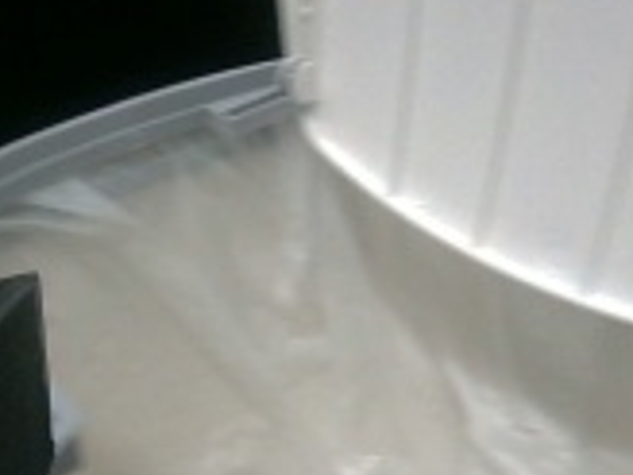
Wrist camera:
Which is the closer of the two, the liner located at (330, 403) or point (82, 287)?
The nearer one is point (82, 287).
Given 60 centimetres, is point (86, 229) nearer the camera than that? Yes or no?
yes
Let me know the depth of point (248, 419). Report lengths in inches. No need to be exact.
Close to 13 inches.
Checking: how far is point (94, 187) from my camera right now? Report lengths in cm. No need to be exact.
Point (94, 187) sits about 25 centimetres away.
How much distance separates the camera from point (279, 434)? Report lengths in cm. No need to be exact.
Depth: 33 centimetres.
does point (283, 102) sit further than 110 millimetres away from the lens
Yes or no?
yes
